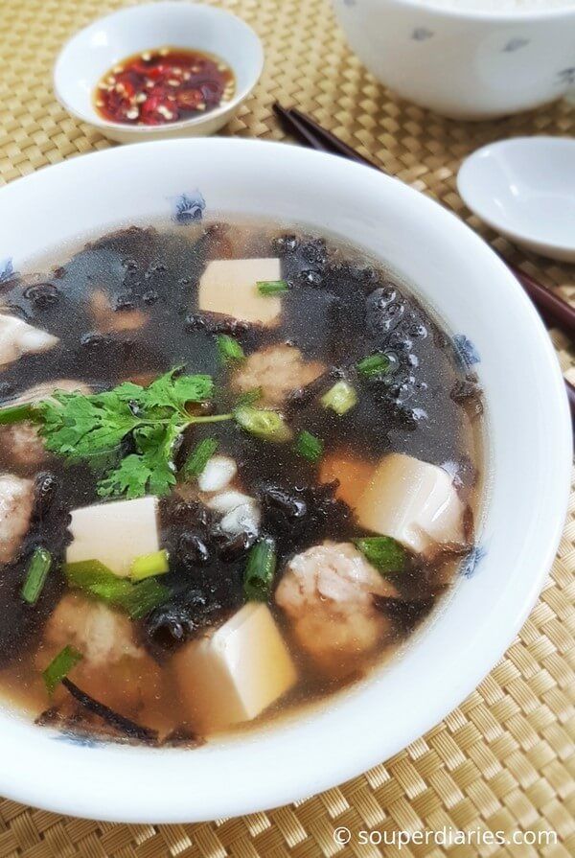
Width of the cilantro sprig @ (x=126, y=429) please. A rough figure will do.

31 mm.

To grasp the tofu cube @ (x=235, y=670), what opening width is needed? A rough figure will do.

24 mm.

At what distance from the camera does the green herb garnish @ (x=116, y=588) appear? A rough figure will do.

301 mm.

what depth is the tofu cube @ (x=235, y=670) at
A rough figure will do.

285 mm.

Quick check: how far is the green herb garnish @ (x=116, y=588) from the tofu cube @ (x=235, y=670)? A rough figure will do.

40 mm.

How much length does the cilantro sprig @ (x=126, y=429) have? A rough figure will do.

52 mm.

